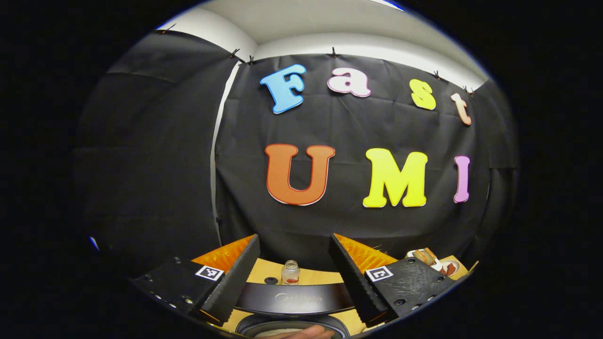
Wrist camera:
(1) At what distance from the camera does pixel <303, 274> appear?
[1] 1.092 meters
[2] 4.693 meters
[3] 2.264 meters
[4] 0.527 meters
Solution: 4
(2) Range to the bottle at <290, 272>?
[1] 0.636 meters
[2] 0.406 meters
[3] 0.259 meters
Solution: 2
(3) Looking at this photo, what's the depth of pixel <203, 125>?
[1] 0.353 meters
[2] 0.192 meters
[3] 0.648 meters
Solution: 3
(4) Between pixel <355, 254> and pixel <352, 163>, which is nearer the lens?
[1] pixel <355, 254>
[2] pixel <352, 163>
Solution: 1
(5) Please report the distance between the lens and pixel <259, 64>.
[1] 0.742 meters
[2] 1.094 meters
[3] 1.614 meters
Solution: 1
(6) Pixel <362, 234> and pixel <273, 260>: which one is nearer to the camera?
[1] pixel <273, 260>
[2] pixel <362, 234>
Solution: 2
(7) Estimate the real-world distance between pixel <355, 254> and the bottle at <290, 272>.
[1] 0.455 meters
[2] 0.803 meters
Solution: 1
